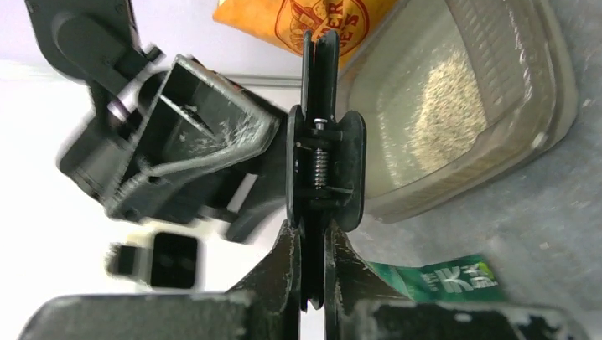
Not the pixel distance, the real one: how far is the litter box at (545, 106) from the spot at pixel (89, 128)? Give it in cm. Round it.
36 cm
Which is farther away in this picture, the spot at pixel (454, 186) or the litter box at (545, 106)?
The farther one is the spot at pixel (454, 186).
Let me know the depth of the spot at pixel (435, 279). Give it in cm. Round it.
Approximately 39 cm.
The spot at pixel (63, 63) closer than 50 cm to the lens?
yes
